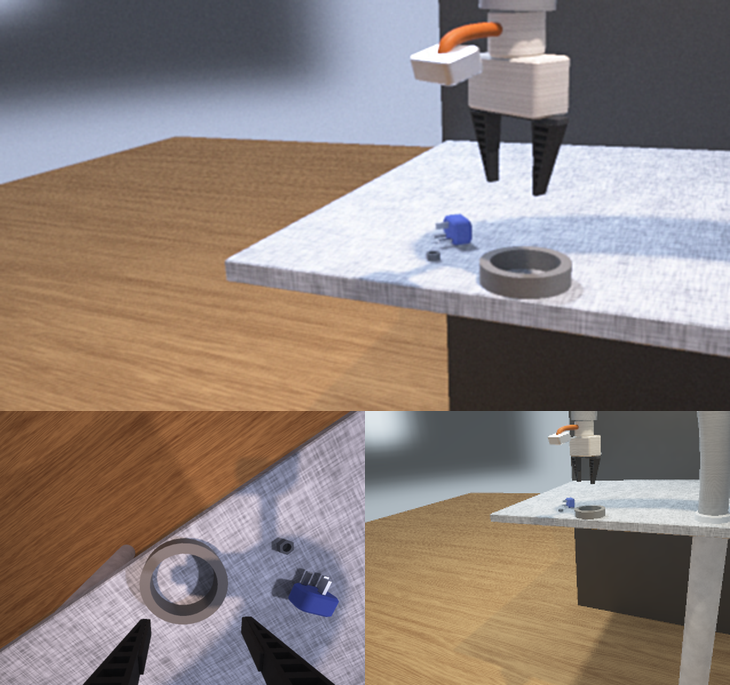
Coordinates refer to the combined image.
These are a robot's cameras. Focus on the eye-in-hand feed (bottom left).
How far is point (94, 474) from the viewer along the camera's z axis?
1002mm

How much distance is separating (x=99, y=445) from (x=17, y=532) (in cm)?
62.9

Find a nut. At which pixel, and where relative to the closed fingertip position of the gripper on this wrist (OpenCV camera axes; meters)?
(288, 548), offset (0.116, -0.055, 0.095)

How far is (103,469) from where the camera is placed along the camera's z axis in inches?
39.30

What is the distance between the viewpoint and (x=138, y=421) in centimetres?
94.7

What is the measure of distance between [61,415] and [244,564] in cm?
112.4

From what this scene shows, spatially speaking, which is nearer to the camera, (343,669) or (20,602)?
(343,669)

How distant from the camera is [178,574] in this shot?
0.249 m

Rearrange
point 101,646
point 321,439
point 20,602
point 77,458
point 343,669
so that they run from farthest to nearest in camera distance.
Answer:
point 20,602
point 77,458
point 343,669
point 101,646
point 321,439

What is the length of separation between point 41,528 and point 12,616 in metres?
0.584

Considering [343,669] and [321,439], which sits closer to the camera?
[321,439]

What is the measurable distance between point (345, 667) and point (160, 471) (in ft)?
3.175

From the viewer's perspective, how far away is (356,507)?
0.767 feet

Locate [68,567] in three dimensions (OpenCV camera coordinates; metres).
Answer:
(-0.632, 0.109, 1.125)

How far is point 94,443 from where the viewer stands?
96.6 centimetres

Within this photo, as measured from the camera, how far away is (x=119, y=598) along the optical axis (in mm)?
255

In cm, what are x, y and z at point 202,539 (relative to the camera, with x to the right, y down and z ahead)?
(2.3, -1.0, 23.8)

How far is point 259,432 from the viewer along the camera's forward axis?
974 mm

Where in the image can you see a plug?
[313, 596]
